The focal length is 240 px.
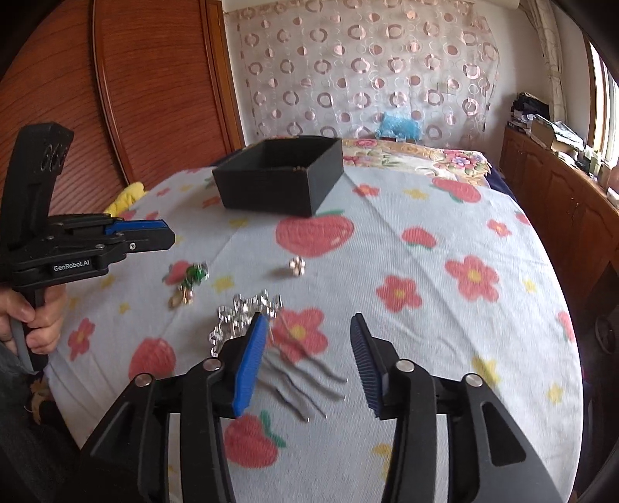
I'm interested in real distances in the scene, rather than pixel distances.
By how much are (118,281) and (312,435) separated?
0.875ft

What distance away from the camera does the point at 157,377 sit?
0.444 feet

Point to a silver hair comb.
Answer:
(248, 317)

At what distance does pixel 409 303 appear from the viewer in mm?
163

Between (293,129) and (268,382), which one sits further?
(293,129)

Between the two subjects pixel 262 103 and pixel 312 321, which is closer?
pixel 312 321

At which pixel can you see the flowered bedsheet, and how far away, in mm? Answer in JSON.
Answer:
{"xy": [445, 333], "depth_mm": 140}

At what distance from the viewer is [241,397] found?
65mm

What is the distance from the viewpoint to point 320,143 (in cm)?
30.8

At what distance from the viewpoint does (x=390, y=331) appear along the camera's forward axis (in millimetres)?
150

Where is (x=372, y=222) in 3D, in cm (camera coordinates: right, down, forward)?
(6.7, -4.0, 24.1)

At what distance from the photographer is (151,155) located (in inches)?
32.27

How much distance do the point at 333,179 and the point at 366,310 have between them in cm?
19.6

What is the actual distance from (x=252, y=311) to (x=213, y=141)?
1.350 m

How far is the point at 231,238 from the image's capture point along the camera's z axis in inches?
9.74

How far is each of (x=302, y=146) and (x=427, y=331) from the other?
29.4 centimetres

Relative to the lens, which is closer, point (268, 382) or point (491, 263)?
point (268, 382)

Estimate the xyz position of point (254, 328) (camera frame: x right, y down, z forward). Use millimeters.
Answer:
(-24, 30, 102)

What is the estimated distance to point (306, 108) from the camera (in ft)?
6.049
